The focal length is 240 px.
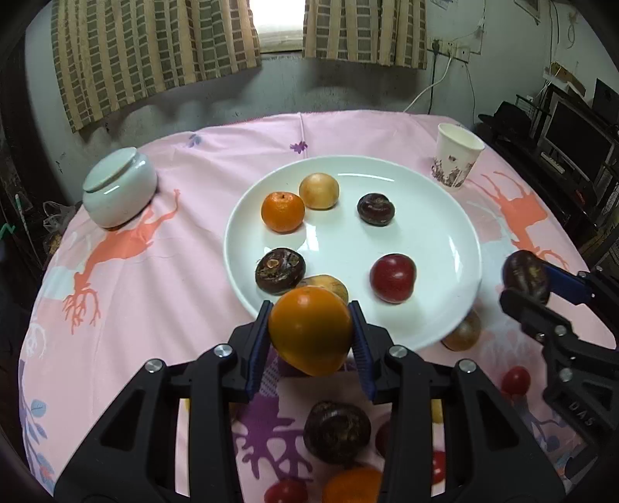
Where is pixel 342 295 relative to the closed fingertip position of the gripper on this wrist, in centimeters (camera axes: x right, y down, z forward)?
(2.5, 0.2, 4.1)

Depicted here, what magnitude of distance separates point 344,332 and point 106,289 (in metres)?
0.282

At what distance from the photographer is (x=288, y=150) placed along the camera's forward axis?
1.177ft

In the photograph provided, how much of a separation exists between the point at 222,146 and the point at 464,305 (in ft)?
1.395

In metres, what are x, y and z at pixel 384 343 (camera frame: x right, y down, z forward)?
(0.030, 0.039, 0.085)

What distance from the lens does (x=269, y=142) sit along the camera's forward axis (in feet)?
1.239

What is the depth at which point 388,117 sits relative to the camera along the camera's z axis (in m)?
0.445

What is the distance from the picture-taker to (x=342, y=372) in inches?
6.35

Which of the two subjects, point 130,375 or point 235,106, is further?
point 235,106

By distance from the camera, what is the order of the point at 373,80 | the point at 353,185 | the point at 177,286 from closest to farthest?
the point at 177,286
the point at 353,185
the point at 373,80

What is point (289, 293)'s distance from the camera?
0.344 ft

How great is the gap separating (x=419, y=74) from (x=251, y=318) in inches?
42.81

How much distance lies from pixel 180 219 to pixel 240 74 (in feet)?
2.494

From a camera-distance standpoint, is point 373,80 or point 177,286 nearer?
point 177,286

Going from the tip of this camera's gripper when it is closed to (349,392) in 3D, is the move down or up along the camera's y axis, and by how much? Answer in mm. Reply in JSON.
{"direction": "down", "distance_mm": 75}

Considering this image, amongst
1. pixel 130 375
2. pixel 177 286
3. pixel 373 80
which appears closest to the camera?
pixel 130 375

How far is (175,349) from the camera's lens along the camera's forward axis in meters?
0.172

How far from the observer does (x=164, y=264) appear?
0.752 ft

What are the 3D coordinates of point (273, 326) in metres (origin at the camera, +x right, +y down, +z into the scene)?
(-0.015, 0.035, 0.098)

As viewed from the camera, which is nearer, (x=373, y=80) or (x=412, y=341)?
(x=412, y=341)

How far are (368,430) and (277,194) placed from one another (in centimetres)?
22.3

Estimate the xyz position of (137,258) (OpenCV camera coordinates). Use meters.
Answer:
(-0.209, 0.016, 0.235)

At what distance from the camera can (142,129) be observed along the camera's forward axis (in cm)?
75.9

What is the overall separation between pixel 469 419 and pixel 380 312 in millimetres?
149

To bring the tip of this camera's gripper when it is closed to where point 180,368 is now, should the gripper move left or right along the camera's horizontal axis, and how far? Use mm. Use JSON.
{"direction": "left", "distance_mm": 48}

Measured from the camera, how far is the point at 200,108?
775 mm

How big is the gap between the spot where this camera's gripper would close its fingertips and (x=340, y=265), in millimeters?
99
